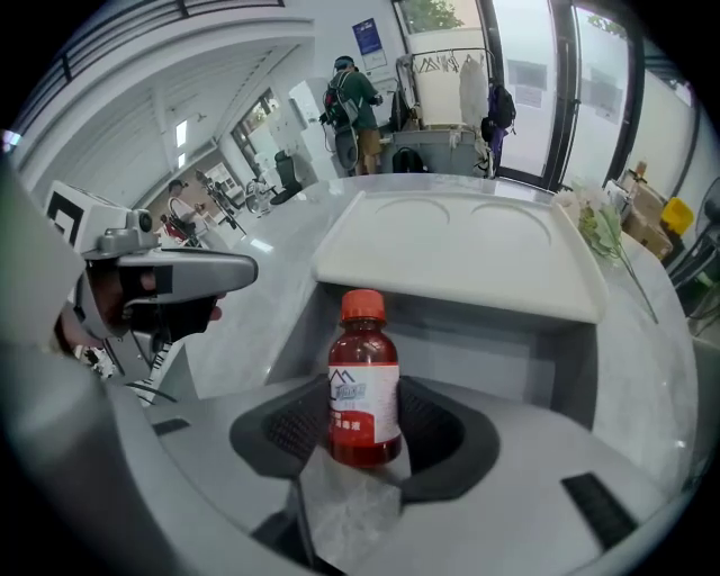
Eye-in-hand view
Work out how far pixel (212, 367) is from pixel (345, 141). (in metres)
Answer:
My estimate is 2.196 metres.
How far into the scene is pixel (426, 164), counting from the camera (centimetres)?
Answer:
The depth is 157.5 centimetres.
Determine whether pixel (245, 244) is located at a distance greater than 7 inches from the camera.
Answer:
yes
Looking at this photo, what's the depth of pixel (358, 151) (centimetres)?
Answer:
157.6 centimetres from the camera.
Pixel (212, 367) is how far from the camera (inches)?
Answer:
Estimated at 8.4 inches.
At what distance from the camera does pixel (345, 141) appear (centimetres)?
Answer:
About 149.2 centimetres from the camera.
